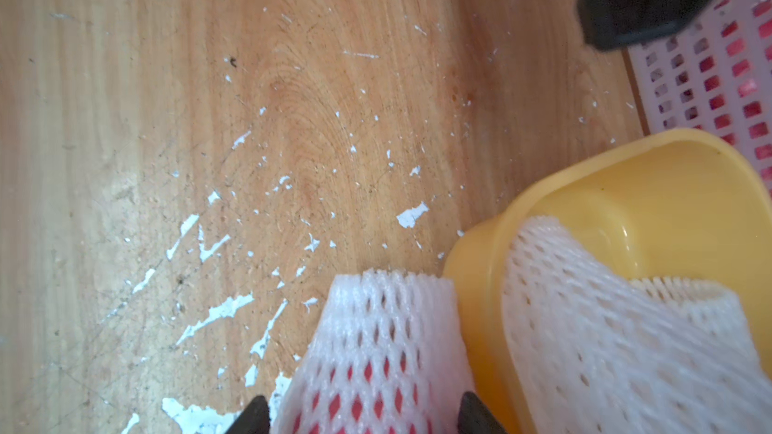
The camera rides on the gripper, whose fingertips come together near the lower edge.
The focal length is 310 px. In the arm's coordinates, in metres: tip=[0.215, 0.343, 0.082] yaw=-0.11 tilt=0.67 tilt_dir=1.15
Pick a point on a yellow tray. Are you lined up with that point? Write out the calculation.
Yellow tray: pixel (667, 206)
Where the gripper would land if lowered straight down: (366, 411)
Offset right in the image ≈ 0.184 m
Offset up in the image ≈ 0.079 m
Image right, in the arm's axes = (cos(yaw), sin(yaw)) = (cos(-0.11), sin(-0.11)) = (0.994, -0.110)
Image up, in the arm's axes = (-sin(yaw), cos(yaw)) = (0.110, 0.994)
Move = offset right * image right + offset up * image up = 0.184 * (0.994, -0.110) + 0.079 * (0.110, 0.994) = (0.192, 0.058) m
Goal = tip + move = (0.215, 0.343) + (0.192, 0.058) = (0.407, 0.401) m
Distance to move = sqrt(0.192^2 + 0.058^2) = 0.201 m
Lined up (within 0.02 m)? 0.201 >= 0.02, so no
